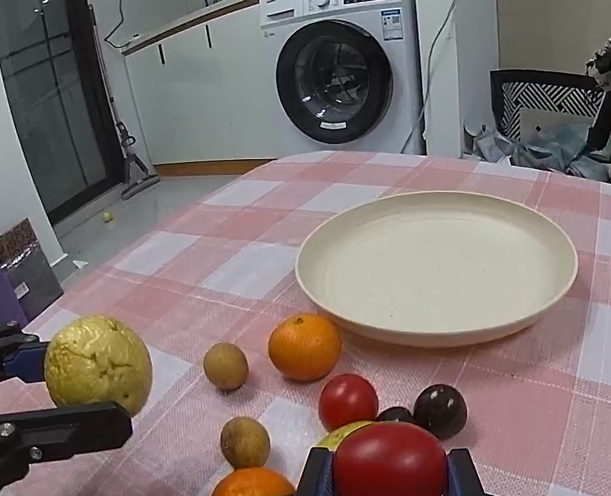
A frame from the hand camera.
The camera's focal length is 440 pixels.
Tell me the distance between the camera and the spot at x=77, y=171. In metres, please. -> ~1.95m.
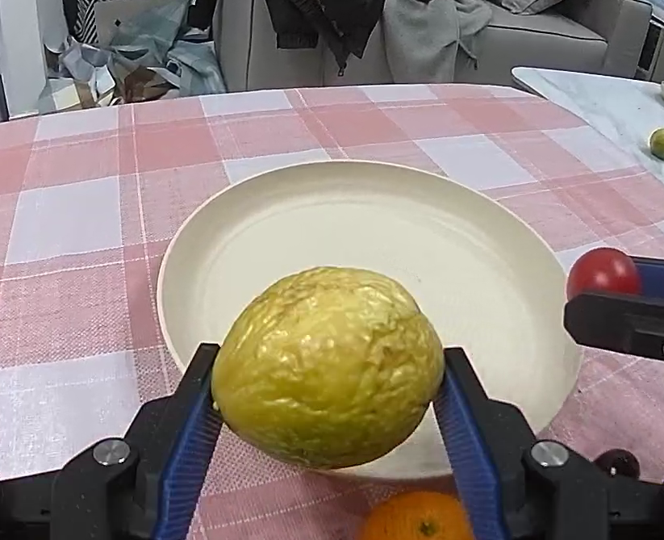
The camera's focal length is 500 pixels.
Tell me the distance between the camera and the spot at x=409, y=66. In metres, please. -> ~1.03m.
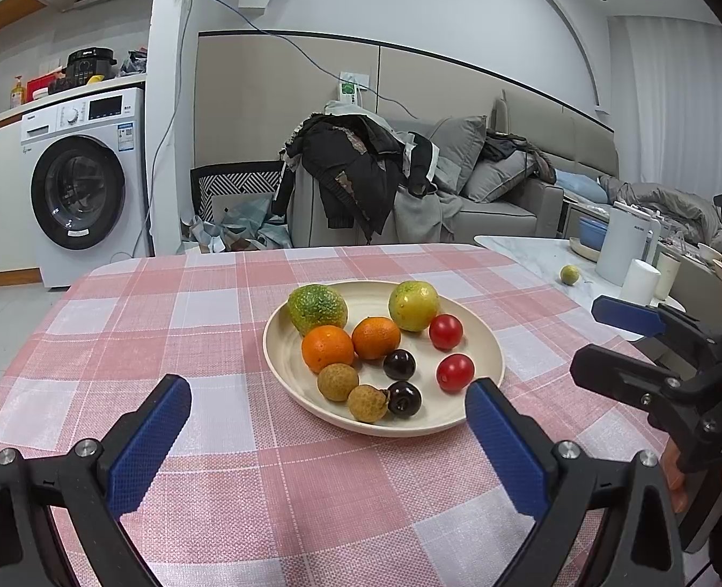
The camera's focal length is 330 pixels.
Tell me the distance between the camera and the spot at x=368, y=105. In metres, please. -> ~1.48m.
